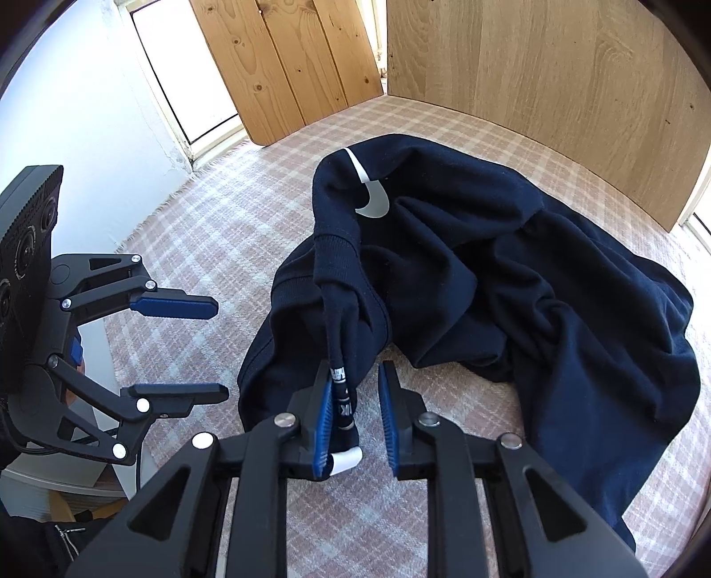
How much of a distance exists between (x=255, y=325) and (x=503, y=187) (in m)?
0.200

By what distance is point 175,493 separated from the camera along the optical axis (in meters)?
0.044

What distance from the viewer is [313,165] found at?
0.309 meters

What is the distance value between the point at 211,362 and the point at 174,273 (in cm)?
12.9

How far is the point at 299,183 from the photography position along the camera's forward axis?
0.961ft

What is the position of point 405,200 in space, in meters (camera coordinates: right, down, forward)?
(0.027, -0.053, 0.144)

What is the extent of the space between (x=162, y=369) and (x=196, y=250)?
0.136 m

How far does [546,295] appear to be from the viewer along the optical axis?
13.8cm

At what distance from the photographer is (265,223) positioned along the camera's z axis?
0.268 meters

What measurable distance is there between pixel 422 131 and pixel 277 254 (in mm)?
266

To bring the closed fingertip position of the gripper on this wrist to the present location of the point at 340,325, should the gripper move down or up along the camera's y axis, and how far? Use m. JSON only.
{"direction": "up", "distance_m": 0.025}

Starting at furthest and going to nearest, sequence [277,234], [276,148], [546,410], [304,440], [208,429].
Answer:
1. [276,148]
2. [277,234]
3. [208,429]
4. [546,410]
5. [304,440]

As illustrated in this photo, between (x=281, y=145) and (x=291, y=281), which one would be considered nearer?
(x=291, y=281)

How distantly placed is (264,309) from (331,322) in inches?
5.09

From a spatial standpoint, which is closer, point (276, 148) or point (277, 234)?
point (277, 234)

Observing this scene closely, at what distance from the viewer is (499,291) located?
5.72 inches

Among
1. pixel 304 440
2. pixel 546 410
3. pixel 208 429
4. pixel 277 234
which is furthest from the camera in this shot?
pixel 277 234

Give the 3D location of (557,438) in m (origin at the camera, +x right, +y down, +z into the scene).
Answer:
(0.122, 0.086, 0.115)

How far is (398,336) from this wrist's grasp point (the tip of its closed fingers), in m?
0.031

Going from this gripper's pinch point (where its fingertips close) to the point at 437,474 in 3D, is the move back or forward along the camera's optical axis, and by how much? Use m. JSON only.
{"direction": "back", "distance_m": 0.075}

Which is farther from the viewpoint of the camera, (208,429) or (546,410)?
(208,429)

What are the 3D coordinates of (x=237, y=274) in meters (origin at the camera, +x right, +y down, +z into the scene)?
(-0.111, -0.020, 0.239)

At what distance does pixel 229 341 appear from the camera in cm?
20.5

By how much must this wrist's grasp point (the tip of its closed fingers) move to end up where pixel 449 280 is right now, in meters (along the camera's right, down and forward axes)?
(0.046, -0.045, 0.003)

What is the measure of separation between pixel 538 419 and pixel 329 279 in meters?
0.146

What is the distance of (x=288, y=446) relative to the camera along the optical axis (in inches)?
2.63

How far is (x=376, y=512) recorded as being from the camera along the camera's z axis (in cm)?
13.1
